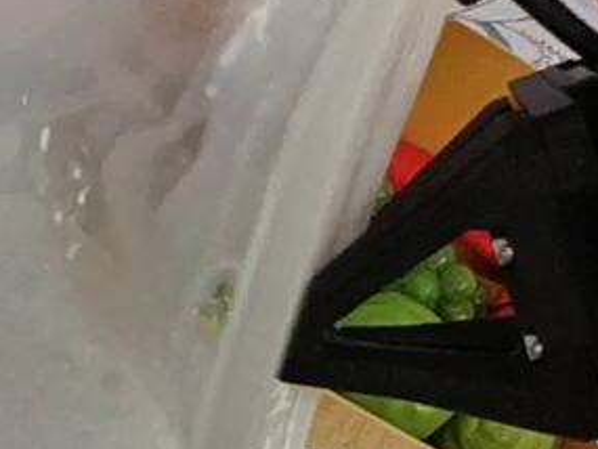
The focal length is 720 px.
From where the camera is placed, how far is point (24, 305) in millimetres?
343

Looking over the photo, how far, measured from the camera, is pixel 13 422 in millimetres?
326

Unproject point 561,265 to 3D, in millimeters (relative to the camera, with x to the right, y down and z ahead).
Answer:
(48, 7, 126)

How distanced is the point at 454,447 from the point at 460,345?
0.187 metres

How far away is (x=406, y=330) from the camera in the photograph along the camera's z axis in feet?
0.544

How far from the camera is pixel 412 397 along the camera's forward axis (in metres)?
0.154

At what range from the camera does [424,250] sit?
0.449ft

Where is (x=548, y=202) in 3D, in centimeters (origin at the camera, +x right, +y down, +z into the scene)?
(4.5, -0.4, 12.3)

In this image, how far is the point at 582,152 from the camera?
0.120 metres

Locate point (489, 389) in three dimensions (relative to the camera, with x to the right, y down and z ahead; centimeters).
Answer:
(4.1, 3.4, 14.5)

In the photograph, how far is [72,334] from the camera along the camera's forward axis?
0.339m

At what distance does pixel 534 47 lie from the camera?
1.811ft

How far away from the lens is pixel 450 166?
0.140 meters
